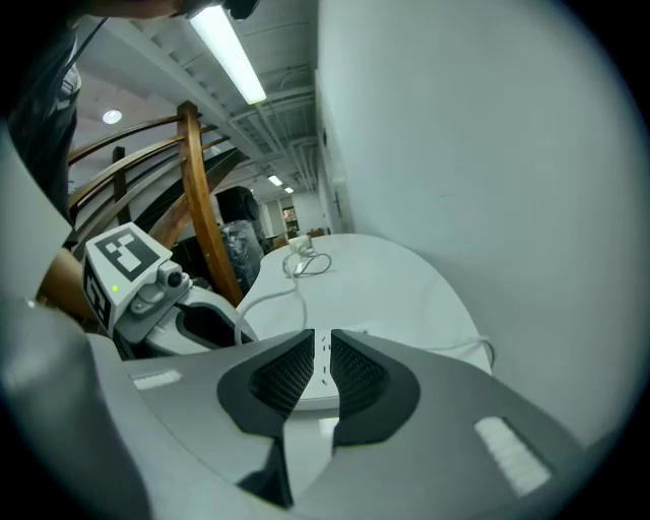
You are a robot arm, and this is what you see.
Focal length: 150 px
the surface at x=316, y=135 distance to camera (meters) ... 2.063
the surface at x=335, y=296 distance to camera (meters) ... 0.318
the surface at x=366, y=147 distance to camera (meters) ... 0.570
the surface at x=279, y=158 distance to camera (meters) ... 2.761
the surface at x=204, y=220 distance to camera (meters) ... 1.069
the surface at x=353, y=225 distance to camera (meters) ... 1.195
